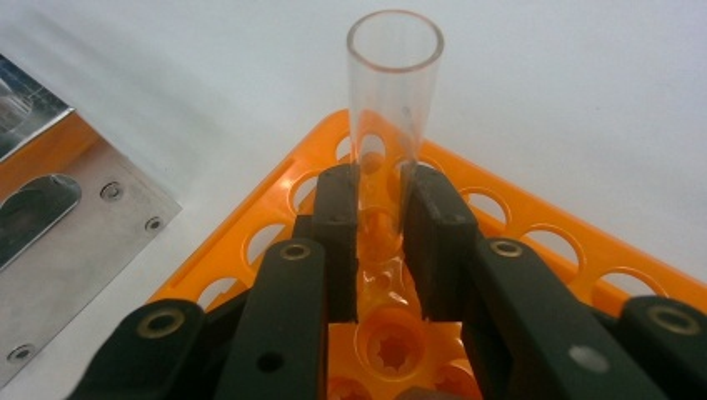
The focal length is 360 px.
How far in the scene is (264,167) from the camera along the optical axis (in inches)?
7.38

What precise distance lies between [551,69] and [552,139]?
0.048 meters

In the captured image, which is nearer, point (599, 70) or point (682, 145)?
point (682, 145)

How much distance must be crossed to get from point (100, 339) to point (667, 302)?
19.1cm

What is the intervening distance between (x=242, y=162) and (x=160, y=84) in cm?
8.8

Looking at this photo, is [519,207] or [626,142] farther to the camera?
[626,142]

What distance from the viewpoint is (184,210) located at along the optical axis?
180 millimetres

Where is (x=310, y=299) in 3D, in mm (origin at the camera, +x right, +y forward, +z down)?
(-7, 60, 17)

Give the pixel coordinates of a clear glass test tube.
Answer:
[392, 109]

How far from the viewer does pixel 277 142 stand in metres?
0.194

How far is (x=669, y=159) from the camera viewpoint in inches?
6.55

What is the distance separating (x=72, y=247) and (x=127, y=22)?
193mm

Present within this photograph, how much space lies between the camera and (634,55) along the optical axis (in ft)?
0.648

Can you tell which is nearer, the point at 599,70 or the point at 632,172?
the point at 632,172

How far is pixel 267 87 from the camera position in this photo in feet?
0.702

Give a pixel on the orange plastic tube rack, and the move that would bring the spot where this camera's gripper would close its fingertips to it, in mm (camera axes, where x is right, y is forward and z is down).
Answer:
(536, 219), offset (46, -3, -1)

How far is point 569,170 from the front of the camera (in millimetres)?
168

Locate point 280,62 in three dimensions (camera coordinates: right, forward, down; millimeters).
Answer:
(-44, 223, -85)

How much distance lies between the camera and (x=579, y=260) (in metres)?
0.103
